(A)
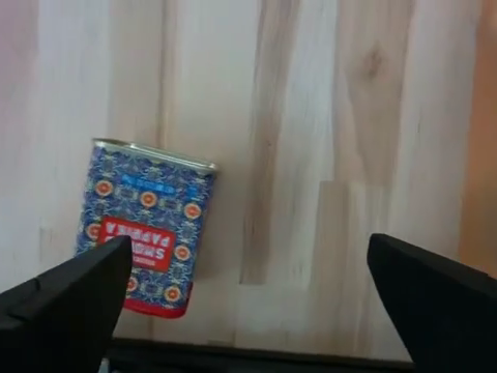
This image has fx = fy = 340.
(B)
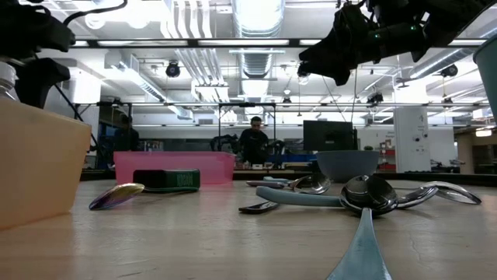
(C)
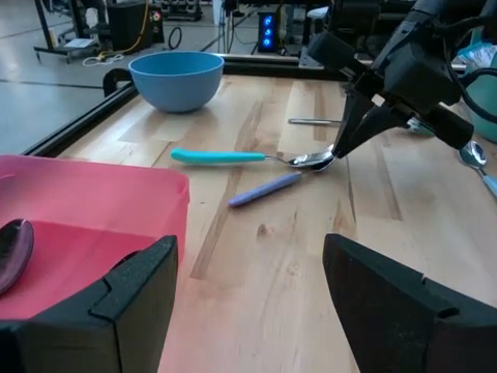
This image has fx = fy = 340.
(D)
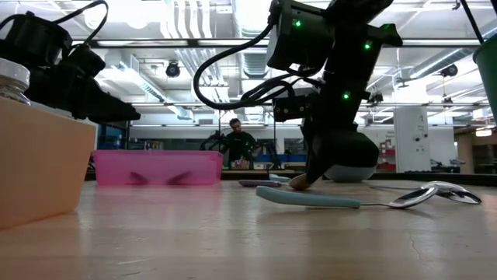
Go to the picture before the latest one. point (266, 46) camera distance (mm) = 3601
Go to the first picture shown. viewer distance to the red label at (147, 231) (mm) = 161
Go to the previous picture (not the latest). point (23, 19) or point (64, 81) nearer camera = point (64, 81)
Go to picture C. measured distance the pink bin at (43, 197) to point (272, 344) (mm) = 237
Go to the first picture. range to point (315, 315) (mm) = 216
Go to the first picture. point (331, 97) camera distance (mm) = 198
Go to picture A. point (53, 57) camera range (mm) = 190
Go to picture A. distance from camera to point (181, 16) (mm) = 190
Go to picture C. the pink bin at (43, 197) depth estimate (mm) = 293
